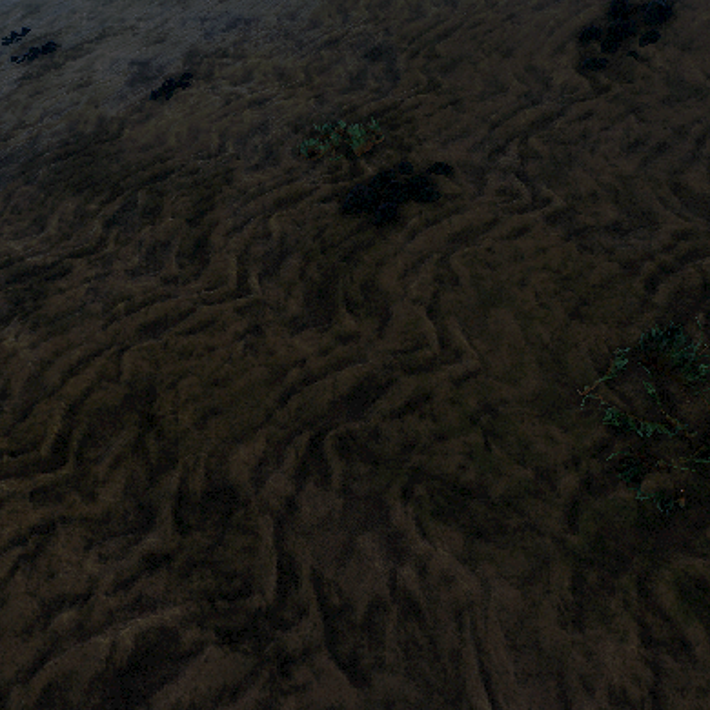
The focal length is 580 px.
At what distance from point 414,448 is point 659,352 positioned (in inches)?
47.5

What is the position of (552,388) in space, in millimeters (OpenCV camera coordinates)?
(912, 143, 2736)

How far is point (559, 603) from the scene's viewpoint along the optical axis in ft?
6.93

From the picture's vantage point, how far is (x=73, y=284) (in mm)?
3944

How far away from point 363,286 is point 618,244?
1.47m

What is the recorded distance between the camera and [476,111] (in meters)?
4.56

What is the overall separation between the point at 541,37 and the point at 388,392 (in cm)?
394

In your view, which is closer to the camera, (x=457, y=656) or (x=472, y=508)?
(x=457, y=656)

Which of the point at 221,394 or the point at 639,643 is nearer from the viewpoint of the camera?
the point at 639,643

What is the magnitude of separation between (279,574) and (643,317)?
2083 millimetres

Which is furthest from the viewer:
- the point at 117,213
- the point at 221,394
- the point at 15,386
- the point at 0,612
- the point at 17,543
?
the point at 117,213

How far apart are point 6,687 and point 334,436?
147 centimetres

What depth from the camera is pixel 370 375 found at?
2.95 m

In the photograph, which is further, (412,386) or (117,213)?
(117,213)

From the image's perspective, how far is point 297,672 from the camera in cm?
204

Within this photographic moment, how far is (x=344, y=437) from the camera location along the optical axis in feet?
8.96

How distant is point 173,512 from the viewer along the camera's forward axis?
8.34 ft

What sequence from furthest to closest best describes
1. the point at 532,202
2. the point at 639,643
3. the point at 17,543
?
1. the point at 532,202
2. the point at 17,543
3. the point at 639,643

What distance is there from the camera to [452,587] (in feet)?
7.20

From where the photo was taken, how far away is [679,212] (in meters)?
3.37

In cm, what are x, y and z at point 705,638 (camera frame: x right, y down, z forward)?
(112, 89, 198)

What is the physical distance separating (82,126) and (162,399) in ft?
14.2

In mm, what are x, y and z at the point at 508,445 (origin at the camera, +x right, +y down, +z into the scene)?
(665, 377, 2583)
